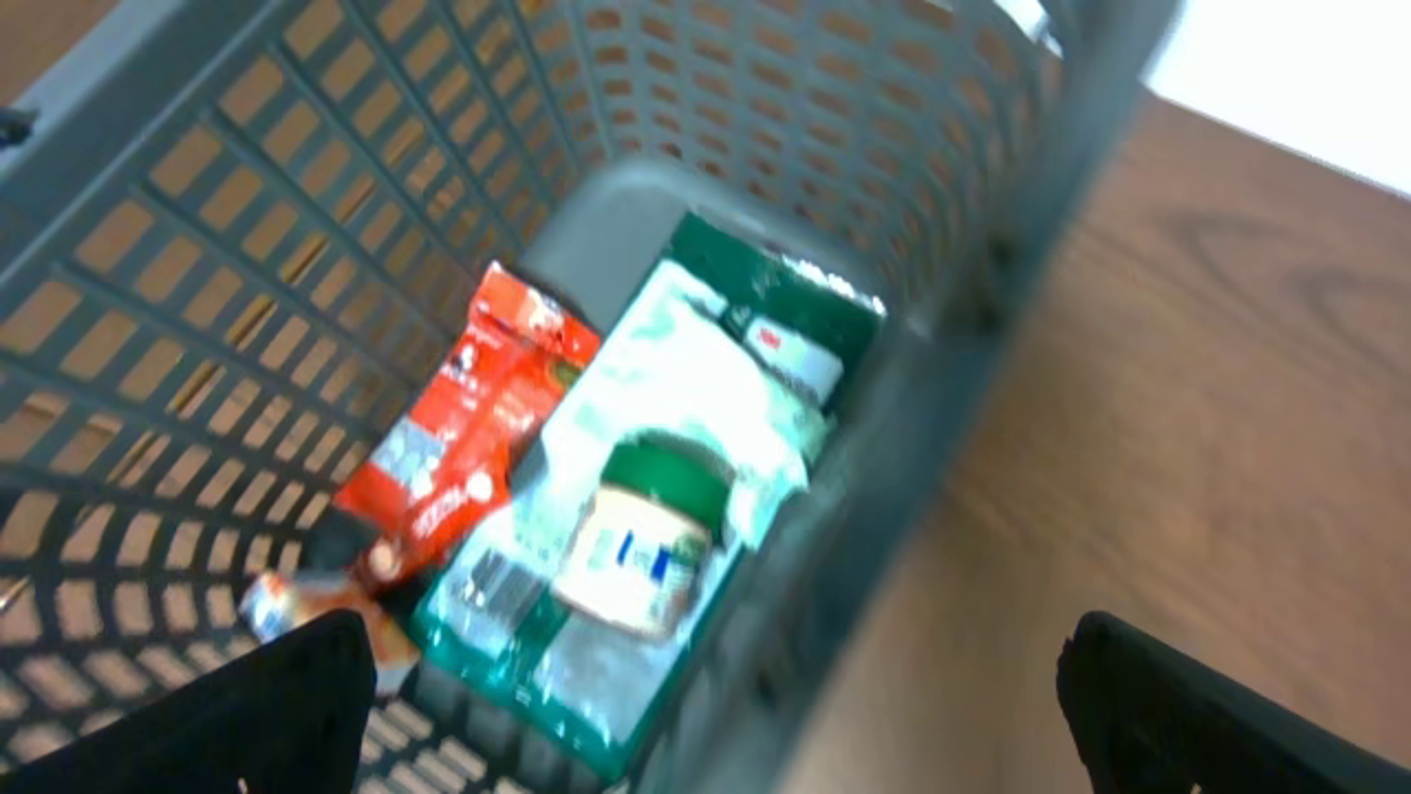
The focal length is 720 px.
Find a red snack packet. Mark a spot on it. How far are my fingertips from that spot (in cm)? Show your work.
Where the fingertips would meet: at (702, 651), depth: about 9.5 cm
Red snack packet: at (428, 484), depth: about 39.2 cm
Ahead = object depth - fingertip depth = 39.2 - 9.5 = 29.7 cm
Right of the fingertips: about -15.3 cm
Down from the fingertips: about 1.3 cm
Distance = sqrt(ahead^2 + right^2 + down^2) = sqrt(29.7^2 + (-15.3)^2 + 1.3^2) = 33.4 cm
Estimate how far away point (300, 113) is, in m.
0.267
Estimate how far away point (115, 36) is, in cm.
21.3
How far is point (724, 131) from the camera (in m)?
0.417
